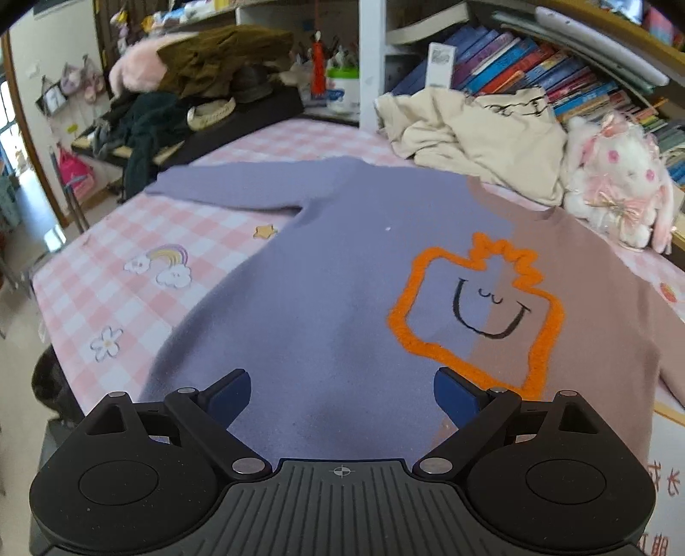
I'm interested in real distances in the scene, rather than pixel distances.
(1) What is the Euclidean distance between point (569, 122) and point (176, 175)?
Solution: About 614 mm, straight-line.
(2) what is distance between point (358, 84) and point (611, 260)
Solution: Somewhere around 560 mm.
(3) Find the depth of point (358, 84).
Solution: Point (358, 84) sits about 556 mm away.
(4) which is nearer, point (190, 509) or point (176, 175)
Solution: Point (190, 509) is closer to the camera.
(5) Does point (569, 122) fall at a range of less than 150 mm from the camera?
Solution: No.
